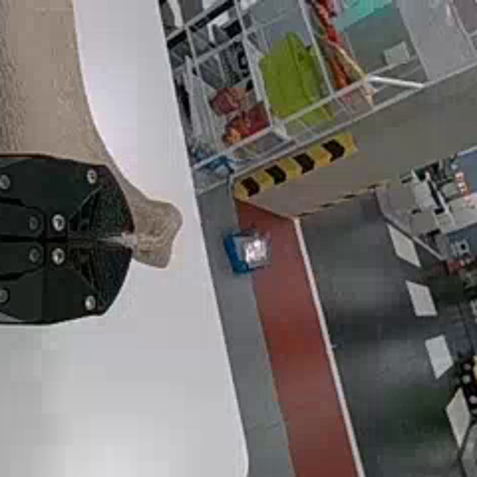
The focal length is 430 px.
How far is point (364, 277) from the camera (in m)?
4.676
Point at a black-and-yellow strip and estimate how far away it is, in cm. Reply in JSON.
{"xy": [338, 148], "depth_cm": 242.1}
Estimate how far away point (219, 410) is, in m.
0.664
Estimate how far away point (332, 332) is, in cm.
340.2
